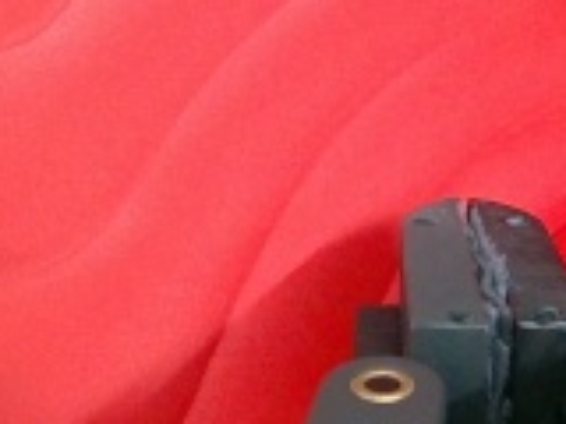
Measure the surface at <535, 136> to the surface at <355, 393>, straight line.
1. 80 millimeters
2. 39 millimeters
1
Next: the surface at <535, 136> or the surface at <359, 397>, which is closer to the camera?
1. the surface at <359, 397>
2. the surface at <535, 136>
1
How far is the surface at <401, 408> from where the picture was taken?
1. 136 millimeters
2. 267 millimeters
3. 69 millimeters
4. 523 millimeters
3
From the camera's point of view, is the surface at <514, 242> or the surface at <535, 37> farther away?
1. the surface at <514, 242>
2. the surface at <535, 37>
2
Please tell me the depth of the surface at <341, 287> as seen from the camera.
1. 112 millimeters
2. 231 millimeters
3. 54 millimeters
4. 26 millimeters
1
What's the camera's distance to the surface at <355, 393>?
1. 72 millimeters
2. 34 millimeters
1
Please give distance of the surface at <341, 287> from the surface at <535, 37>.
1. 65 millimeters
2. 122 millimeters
1
